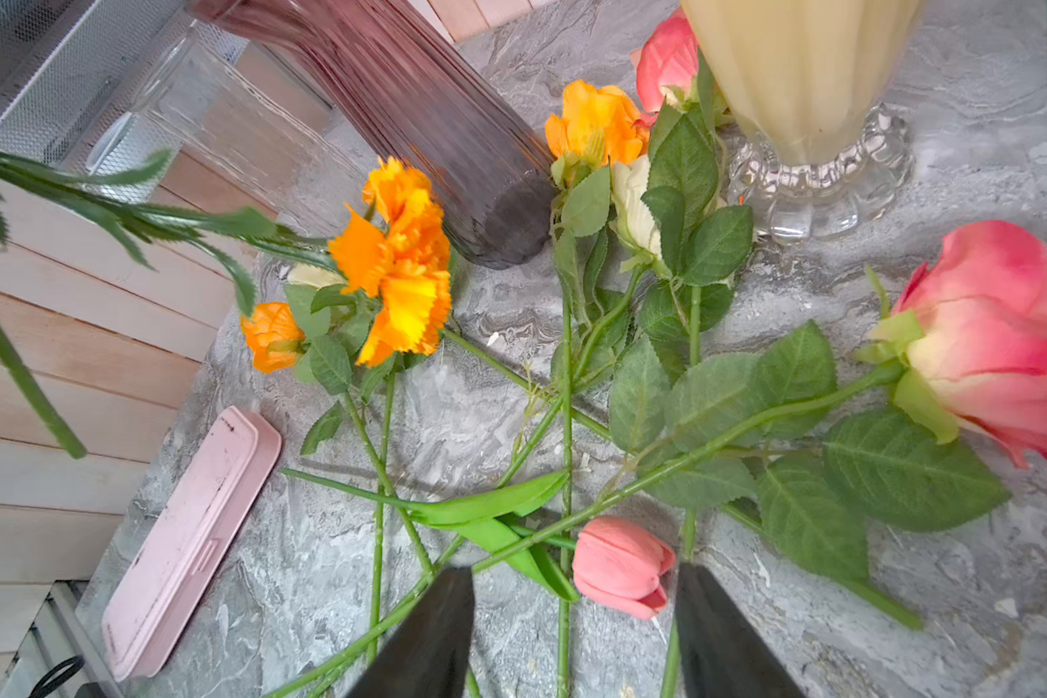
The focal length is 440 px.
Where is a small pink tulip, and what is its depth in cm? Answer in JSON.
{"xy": [621, 567], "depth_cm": 19.8}
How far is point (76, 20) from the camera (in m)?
0.456
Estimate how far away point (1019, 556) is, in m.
0.162
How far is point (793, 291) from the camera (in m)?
0.239
